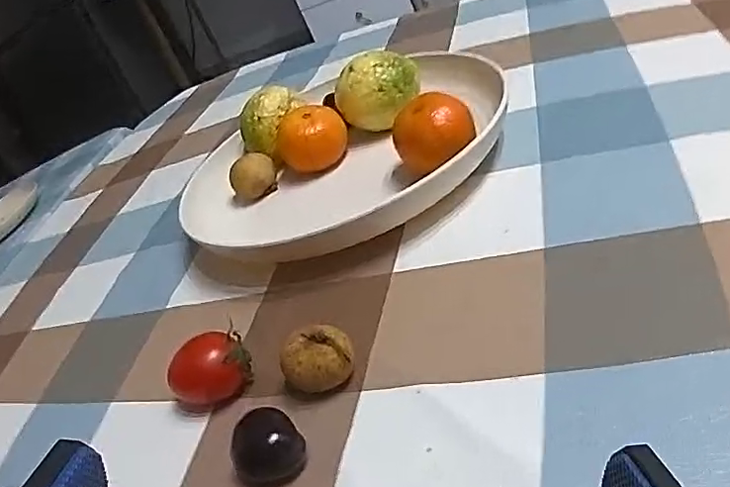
Operator: Picture-wise, does getting the brown round fruit at x=316, y=358 to the dark plum require moving it down or up?
Robot: Down
Operator: Hey, quick question: would the brown round fruit at x=316, y=358 be narrow enough for the gripper if the fingers open to 1 cm?
Robot: No
